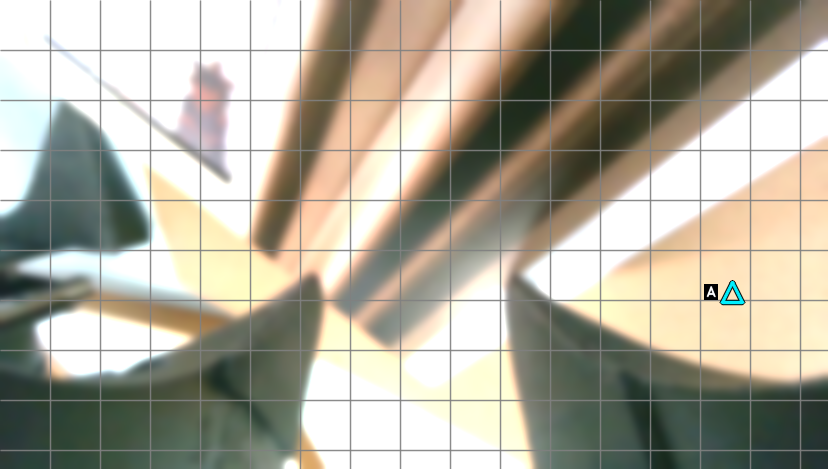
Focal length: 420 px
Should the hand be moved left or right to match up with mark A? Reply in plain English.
Mark A lies to the gripper's right.
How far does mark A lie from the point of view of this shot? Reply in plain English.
Along the camera's viewing axis, mark A is 121 mm out.
